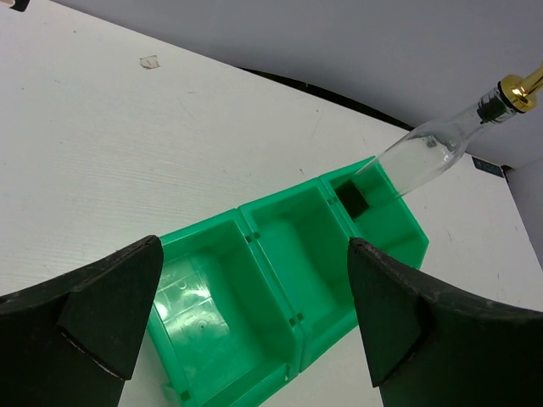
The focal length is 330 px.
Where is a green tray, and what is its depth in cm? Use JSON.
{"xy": [253, 300], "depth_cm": 34.8}
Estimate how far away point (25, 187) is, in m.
0.332
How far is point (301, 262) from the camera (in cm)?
43.5
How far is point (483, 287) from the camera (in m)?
0.585
